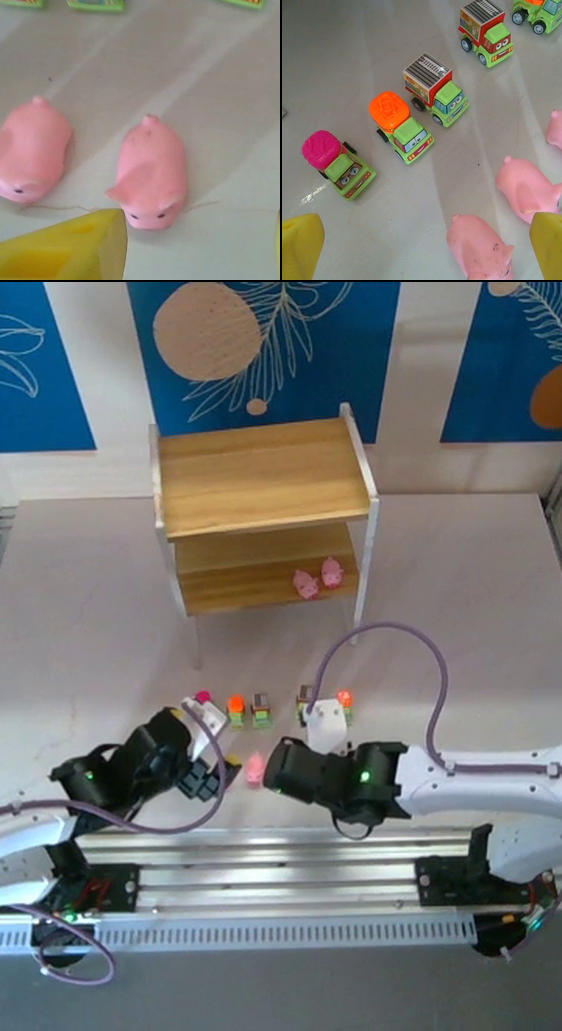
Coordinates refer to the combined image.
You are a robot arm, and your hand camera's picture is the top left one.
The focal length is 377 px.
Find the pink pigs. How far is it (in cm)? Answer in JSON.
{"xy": [31, 149], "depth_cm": 16.1}
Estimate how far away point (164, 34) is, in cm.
19.1
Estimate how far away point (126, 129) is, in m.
0.18
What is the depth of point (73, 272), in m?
0.06
